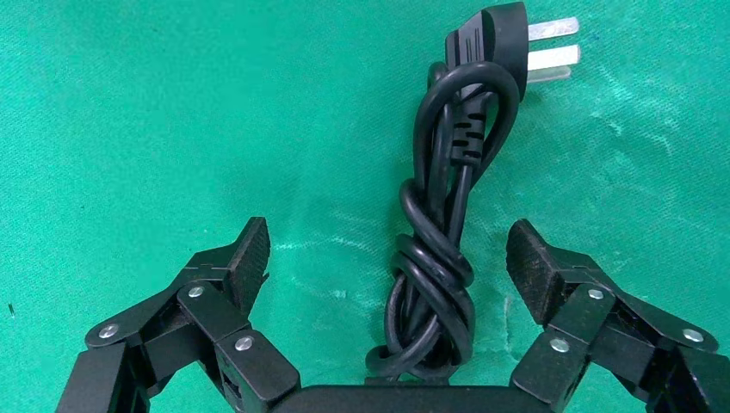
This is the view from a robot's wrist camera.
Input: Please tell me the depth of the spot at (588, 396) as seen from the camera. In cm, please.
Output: 17.9 cm
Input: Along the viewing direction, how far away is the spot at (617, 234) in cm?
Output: 17.0 cm
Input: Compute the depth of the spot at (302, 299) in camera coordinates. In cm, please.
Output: 18.5 cm
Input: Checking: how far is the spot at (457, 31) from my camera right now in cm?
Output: 13.9 cm
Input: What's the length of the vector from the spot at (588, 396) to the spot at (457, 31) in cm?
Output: 17.7 cm
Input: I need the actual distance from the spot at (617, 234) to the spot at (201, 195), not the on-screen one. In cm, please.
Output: 19.3 cm
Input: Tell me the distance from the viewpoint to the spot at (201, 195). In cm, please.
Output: 17.5 cm
